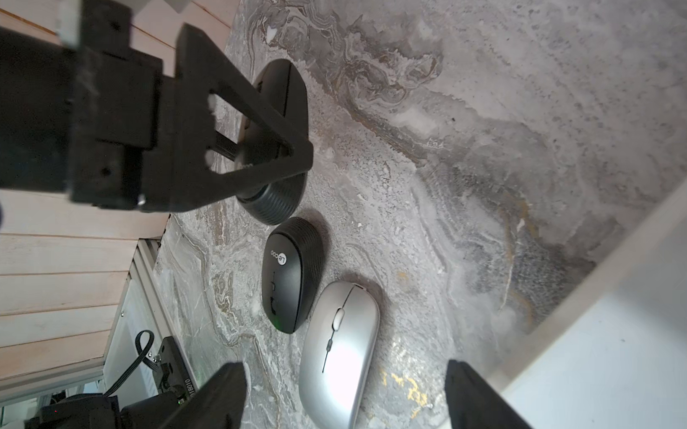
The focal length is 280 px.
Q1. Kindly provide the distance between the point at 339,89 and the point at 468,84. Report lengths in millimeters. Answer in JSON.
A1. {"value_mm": 114}

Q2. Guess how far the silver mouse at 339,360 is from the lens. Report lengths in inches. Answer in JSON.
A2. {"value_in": 7.8}

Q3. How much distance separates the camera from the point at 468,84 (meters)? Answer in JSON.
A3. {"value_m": 0.184}

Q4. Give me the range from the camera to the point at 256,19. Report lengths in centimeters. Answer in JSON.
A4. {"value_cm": 34.8}

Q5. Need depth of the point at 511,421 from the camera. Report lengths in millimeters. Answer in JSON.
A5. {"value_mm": 64}

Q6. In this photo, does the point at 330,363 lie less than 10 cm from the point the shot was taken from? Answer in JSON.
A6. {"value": false}

